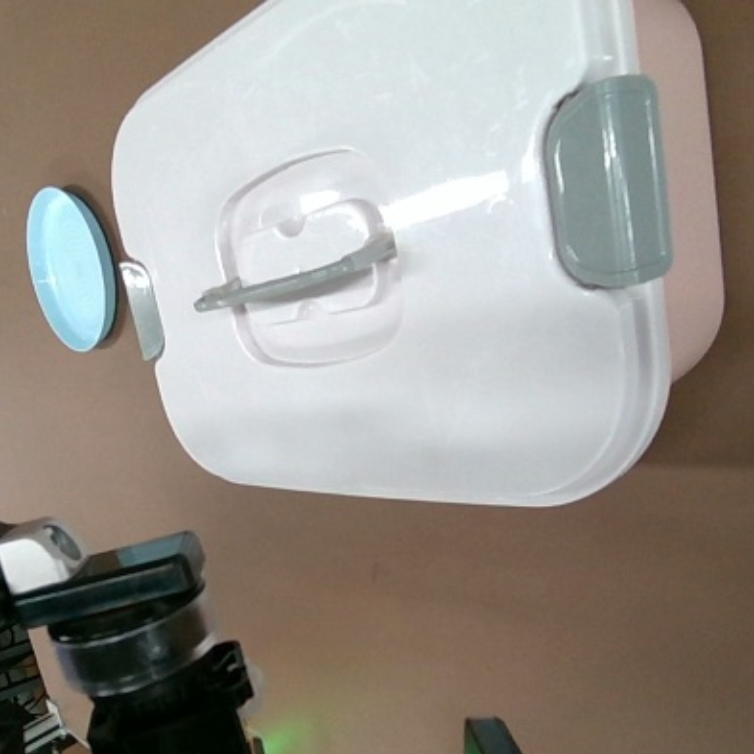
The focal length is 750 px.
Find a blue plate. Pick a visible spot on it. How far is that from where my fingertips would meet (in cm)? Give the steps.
Where the fingertips would meet: pixel (245, 733), depth ≈ 16.4 cm
Blue plate: pixel (66, 240), depth ≈ 84.5 cm
Ahead = object depth - fingertip depth = 84.5 - 16.4 = 68.1 cm
Right of the fingertips ≈ -25.0 cm
Down from the fingertips ≈ -31.4 cm
Total distance = sqrt(ahead^2 + right^2 + down^2) = sqrt(68.1^2 + (-25.0)^2 + (-31.4)^2) = 79.0 cm
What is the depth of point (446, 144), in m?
0.289
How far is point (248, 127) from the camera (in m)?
0.368
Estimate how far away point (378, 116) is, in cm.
30.8
